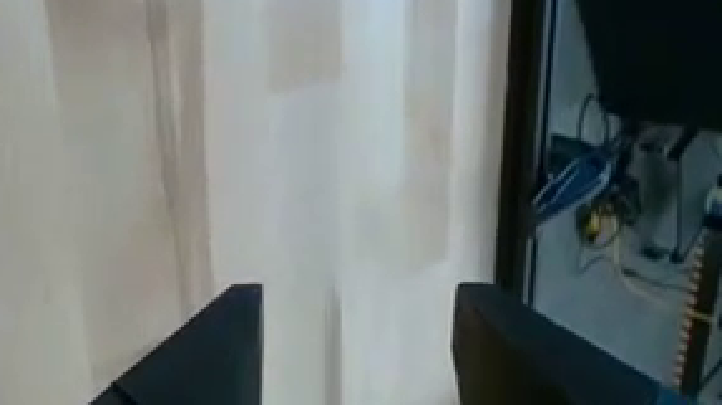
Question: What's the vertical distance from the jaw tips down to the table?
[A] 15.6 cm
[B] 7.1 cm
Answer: A

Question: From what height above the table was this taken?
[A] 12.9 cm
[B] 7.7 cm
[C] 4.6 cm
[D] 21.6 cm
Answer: D

